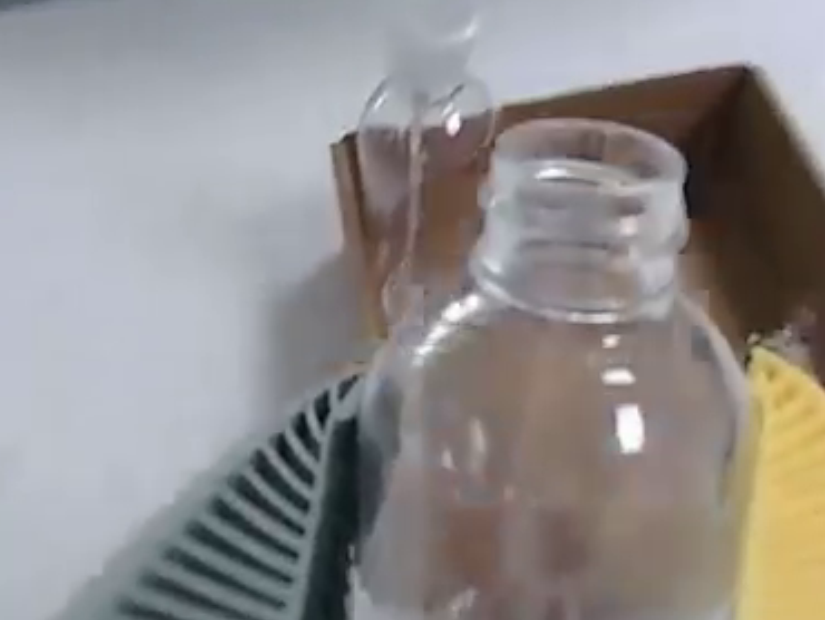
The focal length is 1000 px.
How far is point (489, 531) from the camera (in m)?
0.10
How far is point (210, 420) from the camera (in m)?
0.32
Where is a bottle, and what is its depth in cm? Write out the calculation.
Pixel: (551, 429)
Edges: (359, 415), (747, 429)
Size in the image = √((747 − 359)² + (429 − 415)²) = 388 px
Physical size ≈ 4.2 cm
Distance from the camera = focal length × physical size / size in the image = 1000 × 4.2 / 388 = 10.8 cm
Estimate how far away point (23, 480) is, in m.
0.31
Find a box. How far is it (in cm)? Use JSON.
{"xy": [774, 259], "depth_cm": 35.1}
